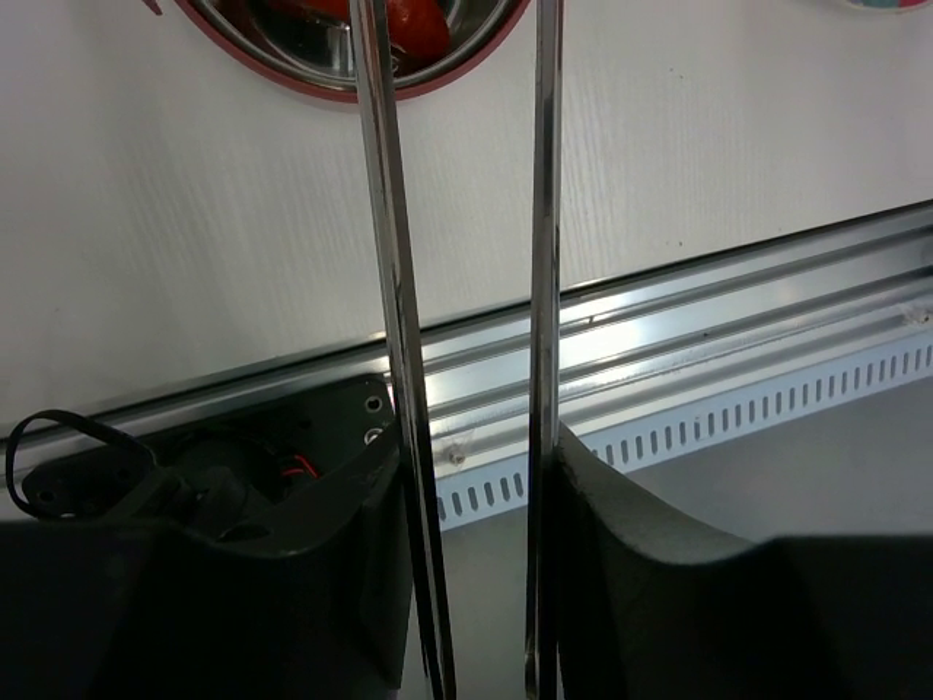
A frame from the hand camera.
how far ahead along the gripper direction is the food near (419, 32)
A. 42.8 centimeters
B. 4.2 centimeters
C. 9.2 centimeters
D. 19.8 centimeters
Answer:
D.
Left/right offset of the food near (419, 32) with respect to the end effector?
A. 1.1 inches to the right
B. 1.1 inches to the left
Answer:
B.
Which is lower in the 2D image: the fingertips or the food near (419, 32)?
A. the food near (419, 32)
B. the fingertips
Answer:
B.
